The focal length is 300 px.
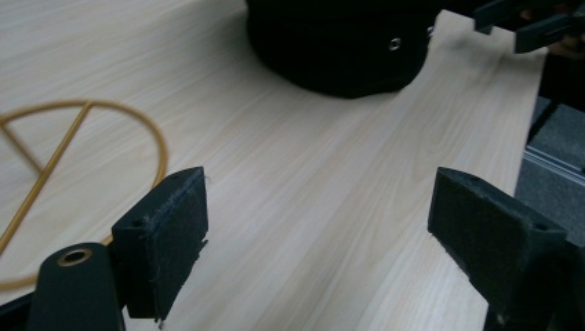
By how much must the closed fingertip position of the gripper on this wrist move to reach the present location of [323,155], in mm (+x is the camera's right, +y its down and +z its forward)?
(16, -16, 133)

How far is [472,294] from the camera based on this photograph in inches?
7.21

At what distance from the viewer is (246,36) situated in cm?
35.5

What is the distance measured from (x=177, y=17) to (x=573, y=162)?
1.656m

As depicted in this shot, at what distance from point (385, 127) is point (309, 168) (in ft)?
0.295

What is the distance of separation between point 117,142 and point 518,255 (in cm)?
25.6

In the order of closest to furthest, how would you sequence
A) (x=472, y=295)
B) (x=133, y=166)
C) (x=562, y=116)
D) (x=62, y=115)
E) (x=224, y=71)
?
(x=472, y=295) → (x=133, y=166) → (x=62, y=115) → (x=224, y=71) → (x=562, y=116)

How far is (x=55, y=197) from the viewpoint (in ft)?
0.661

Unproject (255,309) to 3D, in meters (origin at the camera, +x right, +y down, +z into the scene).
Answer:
(-0.021, 0.081, 0.168)

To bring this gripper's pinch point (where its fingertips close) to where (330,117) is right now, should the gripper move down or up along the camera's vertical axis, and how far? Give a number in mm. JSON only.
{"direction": "up", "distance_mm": 52}

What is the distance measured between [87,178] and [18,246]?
55mm

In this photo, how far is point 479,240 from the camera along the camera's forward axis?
0.250 feet

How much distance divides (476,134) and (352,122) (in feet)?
0.389

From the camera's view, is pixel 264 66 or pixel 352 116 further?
pixel 264 66

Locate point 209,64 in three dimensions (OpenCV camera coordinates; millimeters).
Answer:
(-88, -107, 314)

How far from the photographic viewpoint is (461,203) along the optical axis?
0.272 ft

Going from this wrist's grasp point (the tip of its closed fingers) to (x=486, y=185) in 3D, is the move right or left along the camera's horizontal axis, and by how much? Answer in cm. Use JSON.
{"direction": "right", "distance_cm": 4.3}

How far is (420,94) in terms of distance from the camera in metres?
0.312

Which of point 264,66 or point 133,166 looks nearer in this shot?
point 133,166

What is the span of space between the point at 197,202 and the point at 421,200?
186mm

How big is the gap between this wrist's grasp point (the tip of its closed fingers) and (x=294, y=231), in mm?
95

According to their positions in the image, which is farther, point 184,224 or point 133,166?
point 133,166

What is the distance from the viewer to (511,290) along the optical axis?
0.066m

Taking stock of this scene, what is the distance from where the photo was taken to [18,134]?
0.762 ft

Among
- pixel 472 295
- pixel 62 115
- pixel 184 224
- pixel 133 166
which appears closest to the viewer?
pixel 184 224

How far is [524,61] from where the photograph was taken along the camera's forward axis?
37.7cm

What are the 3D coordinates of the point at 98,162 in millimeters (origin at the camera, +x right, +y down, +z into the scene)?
(-145, -3, 222)
